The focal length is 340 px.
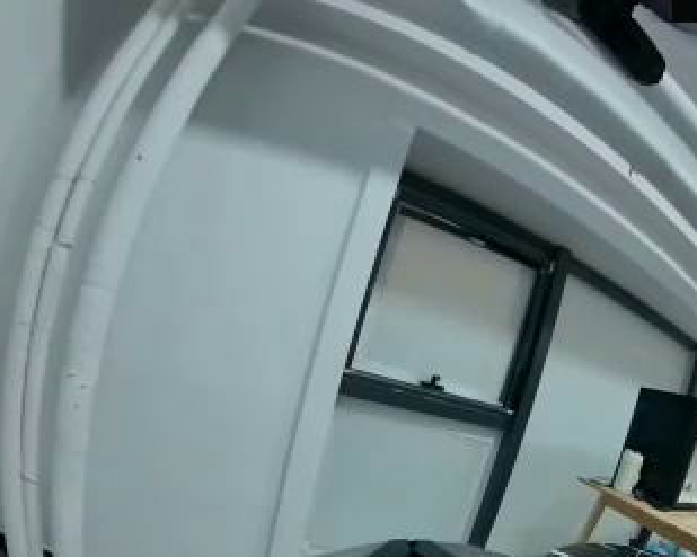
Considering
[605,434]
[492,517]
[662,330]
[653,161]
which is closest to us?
[653,161]

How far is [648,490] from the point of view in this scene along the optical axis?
893mm

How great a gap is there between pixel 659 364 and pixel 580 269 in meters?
1.038

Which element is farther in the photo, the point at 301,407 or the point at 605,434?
the point at 605,434

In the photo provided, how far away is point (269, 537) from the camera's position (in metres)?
0.882

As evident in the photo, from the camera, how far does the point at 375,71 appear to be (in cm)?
116.2

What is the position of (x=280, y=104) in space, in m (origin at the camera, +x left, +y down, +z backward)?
(0.217, -0.549, -1.083)

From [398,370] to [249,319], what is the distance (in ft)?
2.217

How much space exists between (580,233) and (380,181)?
92.9 centimetres

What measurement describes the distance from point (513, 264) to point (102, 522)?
1.906m

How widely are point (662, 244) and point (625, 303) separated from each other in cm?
41.7

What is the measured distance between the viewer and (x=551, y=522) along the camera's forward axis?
1.365 meters

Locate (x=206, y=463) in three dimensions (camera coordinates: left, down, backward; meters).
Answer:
(0.441, 0.520, -0.889)

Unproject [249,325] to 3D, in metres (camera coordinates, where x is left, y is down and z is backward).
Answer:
(0.284, 0.127, -0.971)

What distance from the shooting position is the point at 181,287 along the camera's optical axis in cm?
95.2

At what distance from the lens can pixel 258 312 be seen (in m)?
0.980

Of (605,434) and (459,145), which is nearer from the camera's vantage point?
(459,145)

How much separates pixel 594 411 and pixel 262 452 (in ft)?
5.771

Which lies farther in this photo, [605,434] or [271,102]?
[605,434]

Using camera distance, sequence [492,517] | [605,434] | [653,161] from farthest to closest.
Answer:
1. [605,434]
2. [492,517]
3. [653,161]

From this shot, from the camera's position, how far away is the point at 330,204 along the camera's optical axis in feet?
3.494

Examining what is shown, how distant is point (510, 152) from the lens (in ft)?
3.994

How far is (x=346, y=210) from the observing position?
107.0cm
